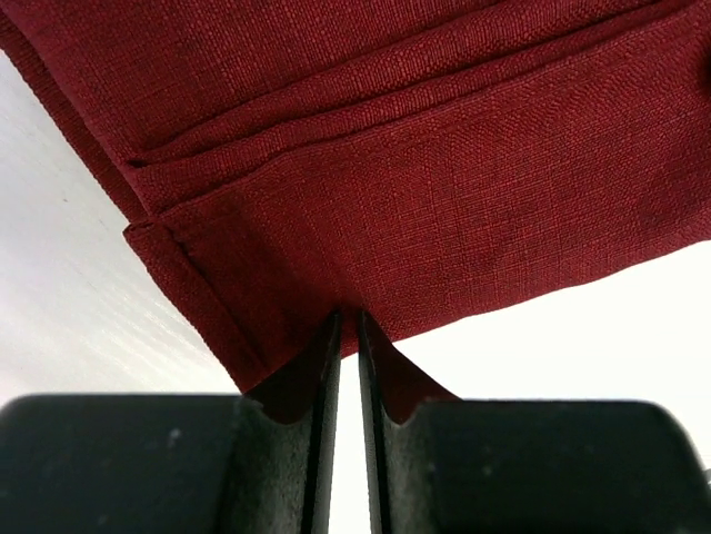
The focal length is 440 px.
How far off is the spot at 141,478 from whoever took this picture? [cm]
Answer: 3.0
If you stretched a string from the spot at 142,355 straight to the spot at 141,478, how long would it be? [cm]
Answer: 14.1
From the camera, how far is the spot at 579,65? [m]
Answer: 0.111
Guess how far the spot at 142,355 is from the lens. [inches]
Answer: 6.2
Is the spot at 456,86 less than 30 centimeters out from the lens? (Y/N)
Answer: Y
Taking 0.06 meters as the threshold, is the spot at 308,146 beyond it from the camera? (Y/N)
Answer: Y
